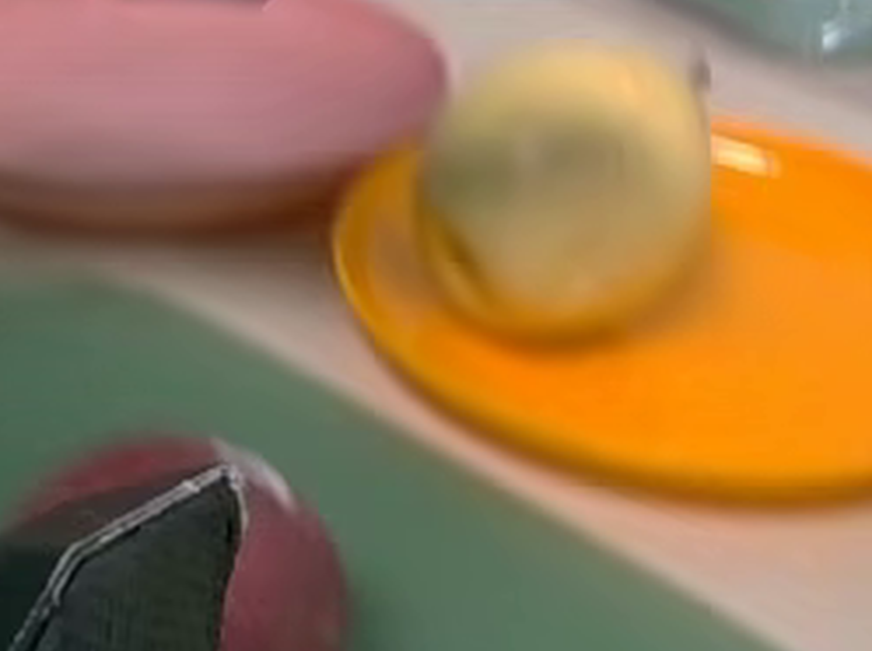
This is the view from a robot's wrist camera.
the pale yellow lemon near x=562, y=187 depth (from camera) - 327 millimeters
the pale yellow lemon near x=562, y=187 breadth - 72 millimeters
